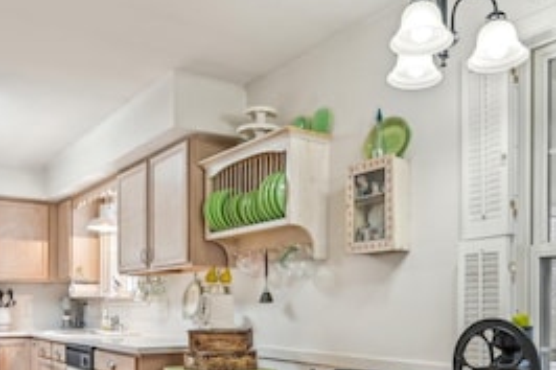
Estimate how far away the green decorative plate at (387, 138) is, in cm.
276.8
